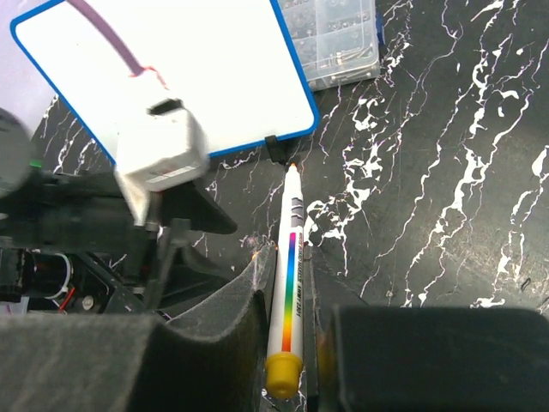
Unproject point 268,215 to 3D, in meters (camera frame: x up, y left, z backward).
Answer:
(-0.011, 0.006, -0.448)

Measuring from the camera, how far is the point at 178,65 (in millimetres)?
408

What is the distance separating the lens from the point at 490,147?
0.349 m

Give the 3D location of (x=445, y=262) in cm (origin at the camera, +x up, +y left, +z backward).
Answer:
(-5.4, -16.5, -34.4)

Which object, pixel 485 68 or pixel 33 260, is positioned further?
pixel 33 260

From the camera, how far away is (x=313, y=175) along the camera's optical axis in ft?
1.417

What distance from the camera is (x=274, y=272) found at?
0.414 feet

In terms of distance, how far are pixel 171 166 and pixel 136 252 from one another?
0.271 feet

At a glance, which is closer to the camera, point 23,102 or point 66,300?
point 66,300

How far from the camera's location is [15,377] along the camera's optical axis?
0.105ft

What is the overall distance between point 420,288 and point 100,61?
1.370ft

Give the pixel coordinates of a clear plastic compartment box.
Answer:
(333, 39)

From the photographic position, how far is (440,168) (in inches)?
14.44

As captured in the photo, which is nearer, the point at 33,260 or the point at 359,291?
the point at 359,291

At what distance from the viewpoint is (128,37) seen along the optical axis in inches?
15.79

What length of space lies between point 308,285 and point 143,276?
232mm

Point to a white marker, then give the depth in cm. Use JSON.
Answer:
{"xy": [288, 266], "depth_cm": 13.1}

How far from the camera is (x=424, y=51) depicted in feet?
1.327

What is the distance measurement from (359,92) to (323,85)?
0.044 metres

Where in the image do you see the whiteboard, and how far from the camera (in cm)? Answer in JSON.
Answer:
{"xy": [203, 59], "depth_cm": 39.7}
